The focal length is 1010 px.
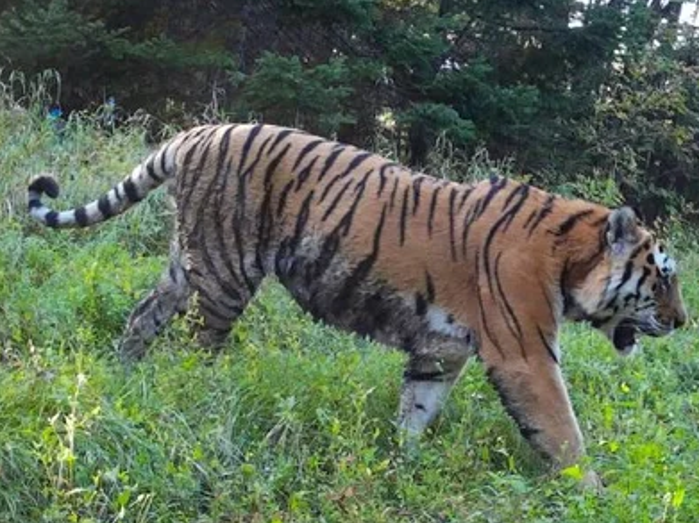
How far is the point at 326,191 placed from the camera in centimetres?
552

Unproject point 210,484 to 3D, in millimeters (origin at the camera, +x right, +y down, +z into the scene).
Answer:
(-584, 937, 4253)

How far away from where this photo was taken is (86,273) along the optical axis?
6.20 m

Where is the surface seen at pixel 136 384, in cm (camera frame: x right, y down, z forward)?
(-101, 58, 481)

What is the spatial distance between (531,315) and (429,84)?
5750mm

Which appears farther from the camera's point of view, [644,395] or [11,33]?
[11,33]

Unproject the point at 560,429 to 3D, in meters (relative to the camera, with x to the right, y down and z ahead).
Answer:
(0.98, 0.78, 4.68)

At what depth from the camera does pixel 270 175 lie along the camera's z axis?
558 centimetres

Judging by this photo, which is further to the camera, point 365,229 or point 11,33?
point 11,33

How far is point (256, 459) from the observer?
177 inches

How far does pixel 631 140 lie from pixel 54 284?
7537mm

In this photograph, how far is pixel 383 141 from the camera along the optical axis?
34.7 feet

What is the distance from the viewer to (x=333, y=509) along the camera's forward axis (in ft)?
13.2

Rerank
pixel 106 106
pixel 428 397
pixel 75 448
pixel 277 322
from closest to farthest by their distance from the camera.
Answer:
pixel 75 448
pixel 428 397
pixel 277 322
pixel 106 106

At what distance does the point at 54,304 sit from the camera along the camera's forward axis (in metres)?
5.72

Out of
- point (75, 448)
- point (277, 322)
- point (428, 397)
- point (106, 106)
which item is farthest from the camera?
point (106, 106)

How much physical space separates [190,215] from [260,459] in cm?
171

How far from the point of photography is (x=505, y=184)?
5511 millimetres

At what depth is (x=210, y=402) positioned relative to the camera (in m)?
4.76

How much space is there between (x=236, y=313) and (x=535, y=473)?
6.38 feet

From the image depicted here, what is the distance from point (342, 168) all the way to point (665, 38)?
25.4 feet

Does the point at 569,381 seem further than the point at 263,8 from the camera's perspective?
No

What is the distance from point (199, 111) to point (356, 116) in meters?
1.58
